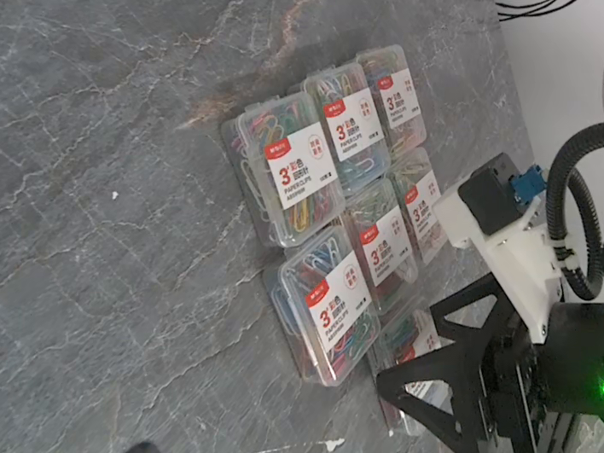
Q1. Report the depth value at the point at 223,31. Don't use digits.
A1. Thirty-two centimetres

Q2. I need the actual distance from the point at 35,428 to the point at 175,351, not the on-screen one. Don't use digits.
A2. Six centimetres

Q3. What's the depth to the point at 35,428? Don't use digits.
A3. Twenty-five centimetres

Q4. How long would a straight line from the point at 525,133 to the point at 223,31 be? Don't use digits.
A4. Forty-one centimetres

